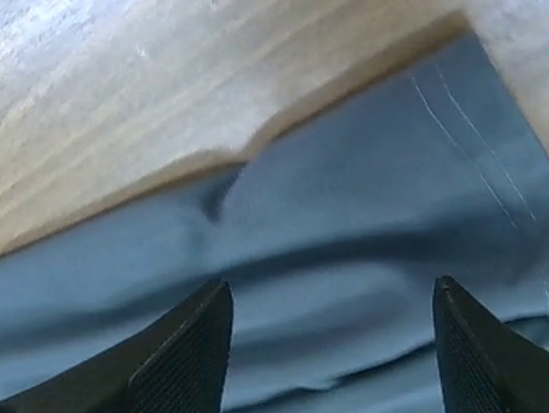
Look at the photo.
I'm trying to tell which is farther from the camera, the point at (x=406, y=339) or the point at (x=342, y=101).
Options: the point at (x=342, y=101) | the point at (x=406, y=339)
the point at (x=406, y=339)
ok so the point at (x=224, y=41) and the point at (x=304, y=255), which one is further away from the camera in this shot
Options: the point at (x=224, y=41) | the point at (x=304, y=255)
the point at (x=304, y=255)
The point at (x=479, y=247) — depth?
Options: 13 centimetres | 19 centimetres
19 centimetres
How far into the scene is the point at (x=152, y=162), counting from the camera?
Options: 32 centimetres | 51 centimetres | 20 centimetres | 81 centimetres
20 centimetres
